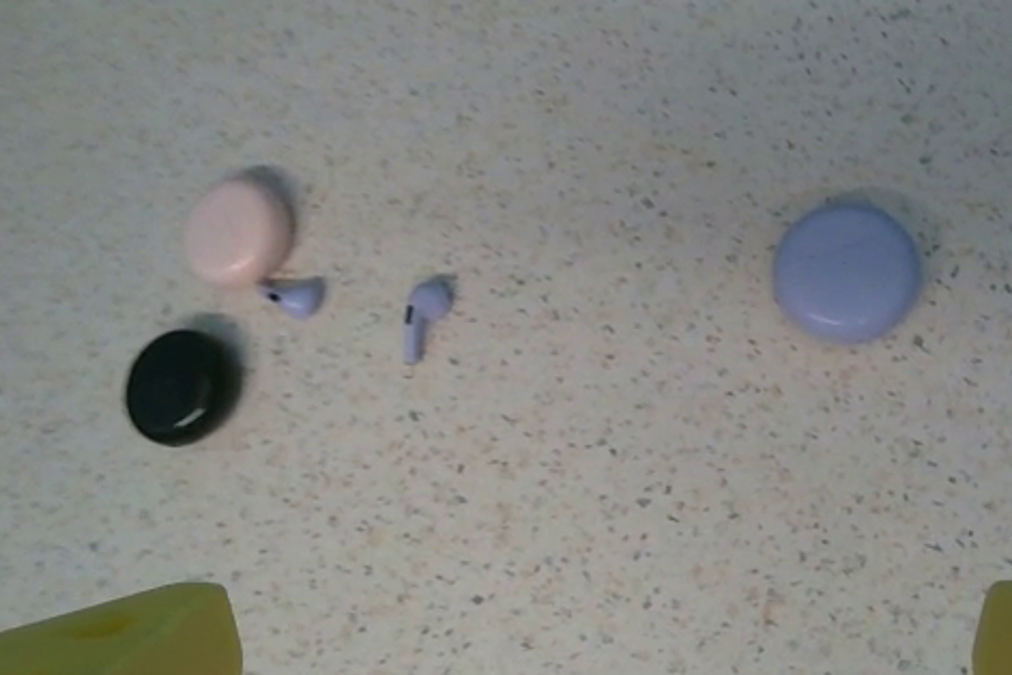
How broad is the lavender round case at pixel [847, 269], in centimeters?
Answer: 4.7 cm
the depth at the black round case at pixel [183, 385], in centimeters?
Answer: 34.1 cm
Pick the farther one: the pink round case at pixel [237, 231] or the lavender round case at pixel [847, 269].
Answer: The pink round case
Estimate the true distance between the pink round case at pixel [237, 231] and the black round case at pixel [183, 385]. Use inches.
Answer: 2.7 in
